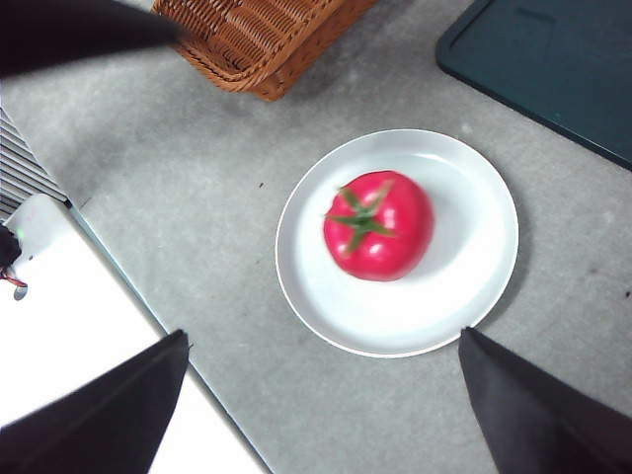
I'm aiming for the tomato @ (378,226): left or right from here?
right

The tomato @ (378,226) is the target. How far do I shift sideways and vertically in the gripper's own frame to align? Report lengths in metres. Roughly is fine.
right: 0.04 m, then down: 0.03 m

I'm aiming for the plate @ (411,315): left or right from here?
right

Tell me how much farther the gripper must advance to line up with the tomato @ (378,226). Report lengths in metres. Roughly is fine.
0.18 m

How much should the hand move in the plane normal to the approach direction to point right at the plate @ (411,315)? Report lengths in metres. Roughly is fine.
right: 0.06 m, then down: 0.10 m

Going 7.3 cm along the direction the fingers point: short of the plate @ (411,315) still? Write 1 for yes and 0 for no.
1

